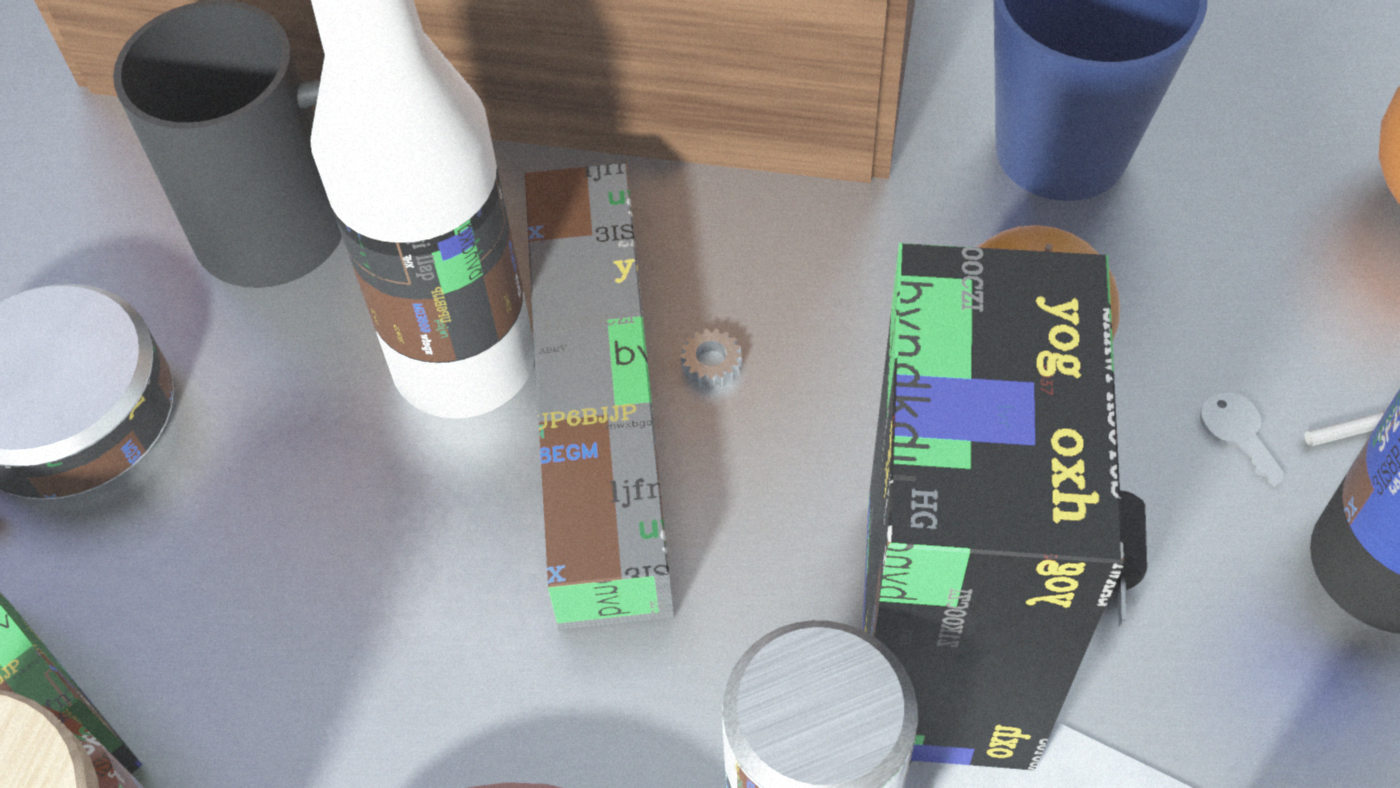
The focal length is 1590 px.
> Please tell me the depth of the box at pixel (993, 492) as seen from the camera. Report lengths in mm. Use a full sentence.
The box at pixel (993, 492) is at a depth of 430 mm.
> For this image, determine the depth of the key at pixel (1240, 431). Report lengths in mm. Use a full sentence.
The key at pixel (1240, 431) sits 624 mm from the camera.
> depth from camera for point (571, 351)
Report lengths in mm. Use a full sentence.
Relative to the camera, point (571, 351) sits at a depth of 611 mm.
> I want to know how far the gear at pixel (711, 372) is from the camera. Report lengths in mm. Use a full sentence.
The camera sees the gear at pixel (711, 372) at a depth of 641 mm.
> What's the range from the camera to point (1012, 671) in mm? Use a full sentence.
Measured from the camera, point (1012, 671) is 484 mm away.
